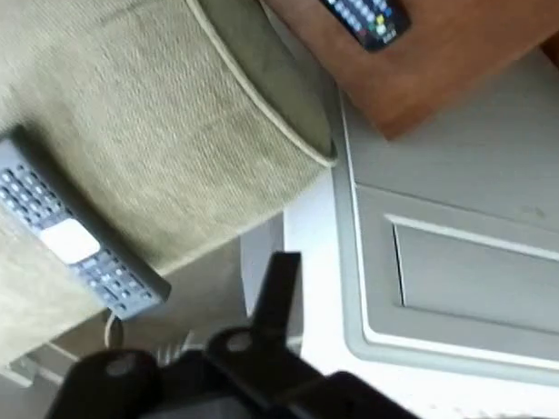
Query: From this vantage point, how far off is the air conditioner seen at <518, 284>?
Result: The air conditioner seen at <518, 284> sits about 63.1 cm away.
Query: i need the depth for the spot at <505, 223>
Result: That's 68.3 cm.
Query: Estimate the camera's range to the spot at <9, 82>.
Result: Estimated at 52.7 cm.
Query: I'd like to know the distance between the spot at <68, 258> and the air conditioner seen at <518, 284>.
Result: ~40.7 cm
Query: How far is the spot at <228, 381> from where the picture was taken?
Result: Around 11.1 cm.
